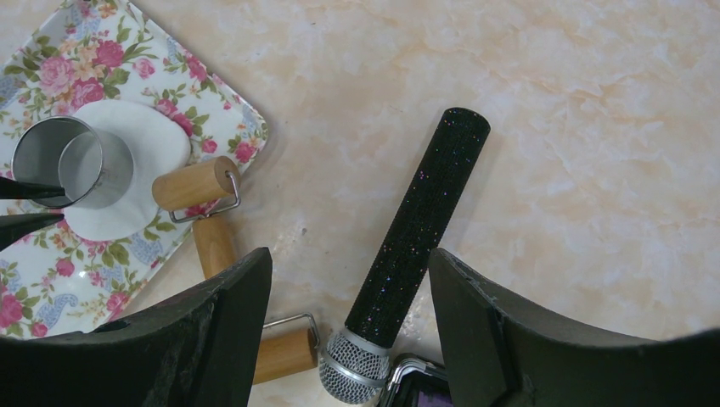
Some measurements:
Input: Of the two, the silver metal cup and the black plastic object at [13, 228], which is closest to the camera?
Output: The black plastic object
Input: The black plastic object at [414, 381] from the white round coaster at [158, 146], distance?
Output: ~27.1 cm
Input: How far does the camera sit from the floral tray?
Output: ~30.0 cm
